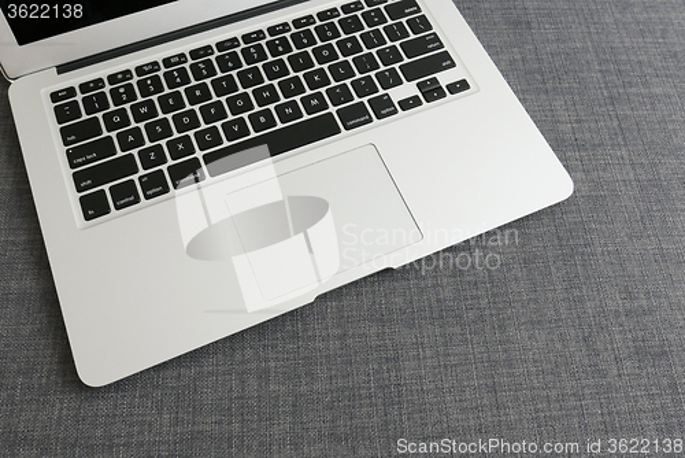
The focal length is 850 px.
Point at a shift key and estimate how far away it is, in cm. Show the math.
Location: (104, 173)
Opposite edges: (74, 183), (134, 162)
Size in the image = sqrt((134 - 74)^2 + (183 - 162)^2) = 64 px
Actual size: about 4.0 cm
Distance from the camera = focal length * actual size / size in the image = 850 * 4.0 / 64 = 53.1 cm
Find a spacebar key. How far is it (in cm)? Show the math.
Location: (273, 143)
Opposite edges: (206, 165), (336, 122)
Size in the image = sqrt((336 - 206)^2 + (165 - 122)^2) = 137 px
Actual size: about 8.9 cm
Distance from the camera = focal length * actual size / size in the image = 850 * 8.9 / 137 = 55.2 cm
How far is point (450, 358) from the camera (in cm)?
52.2
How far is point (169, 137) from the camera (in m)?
0.55
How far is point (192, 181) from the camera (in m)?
0.54
